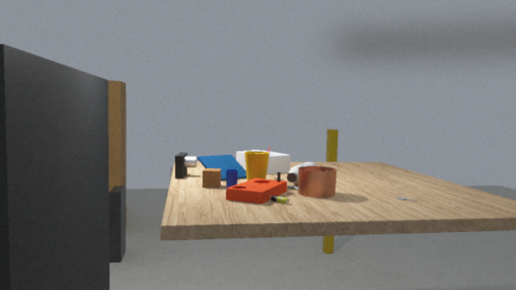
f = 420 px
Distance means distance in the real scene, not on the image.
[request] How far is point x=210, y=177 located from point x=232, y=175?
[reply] 0.087 metres
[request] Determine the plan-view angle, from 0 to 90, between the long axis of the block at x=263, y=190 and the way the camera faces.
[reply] 23°
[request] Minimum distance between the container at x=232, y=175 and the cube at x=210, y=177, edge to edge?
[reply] 0.035 metres
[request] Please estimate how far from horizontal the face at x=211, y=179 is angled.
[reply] 90°
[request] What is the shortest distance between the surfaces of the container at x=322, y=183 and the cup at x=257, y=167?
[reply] 0.113 metres
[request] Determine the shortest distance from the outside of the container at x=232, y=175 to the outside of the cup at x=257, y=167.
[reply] 0.062 metres
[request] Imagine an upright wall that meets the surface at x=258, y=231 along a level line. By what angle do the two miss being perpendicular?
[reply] 90°
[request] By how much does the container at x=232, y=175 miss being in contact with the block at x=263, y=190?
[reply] 0.026 metres
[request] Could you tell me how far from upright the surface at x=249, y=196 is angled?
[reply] 0°
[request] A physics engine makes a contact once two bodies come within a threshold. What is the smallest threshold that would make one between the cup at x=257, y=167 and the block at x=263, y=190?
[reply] 0.014 metres
